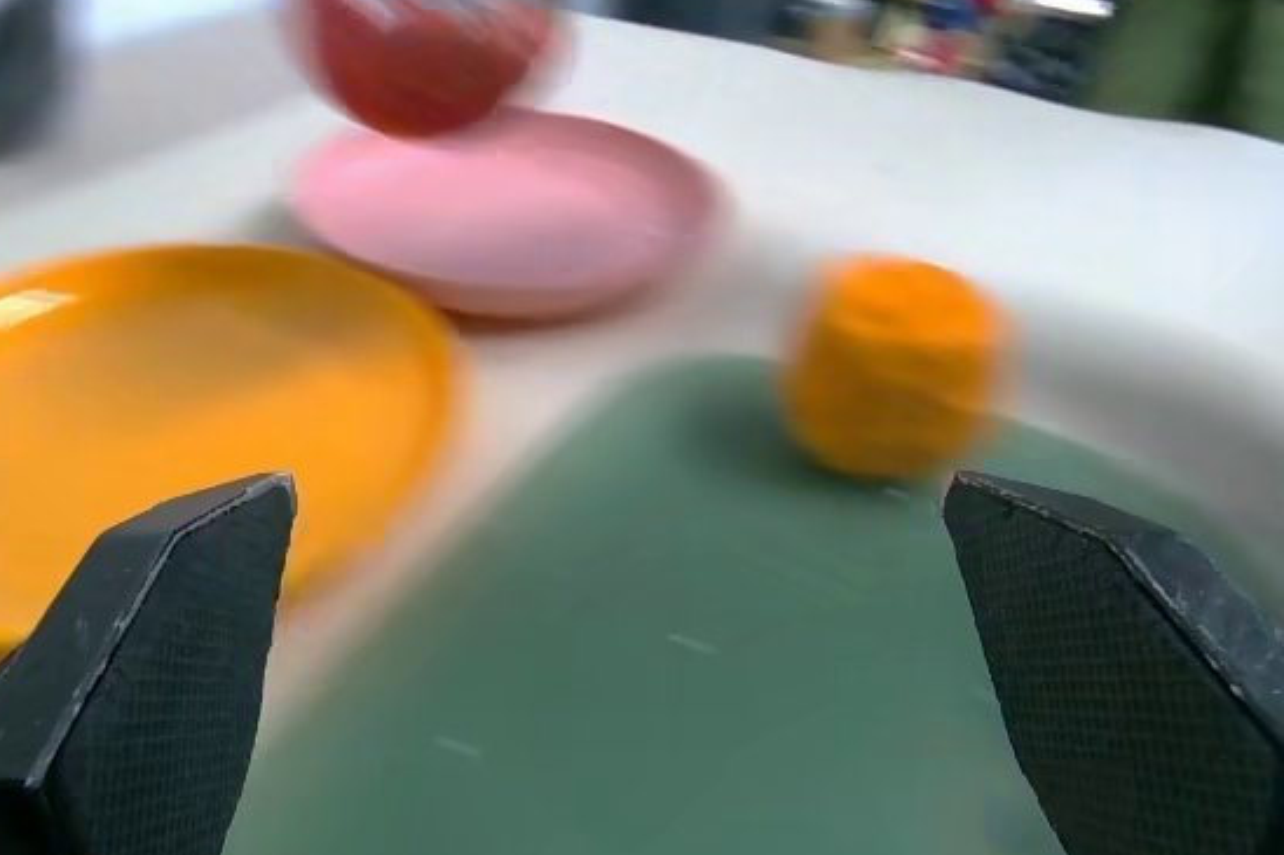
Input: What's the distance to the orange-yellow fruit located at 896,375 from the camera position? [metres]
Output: About 0.251 metres
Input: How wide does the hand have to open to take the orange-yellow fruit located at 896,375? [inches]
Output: About 2.1 inches
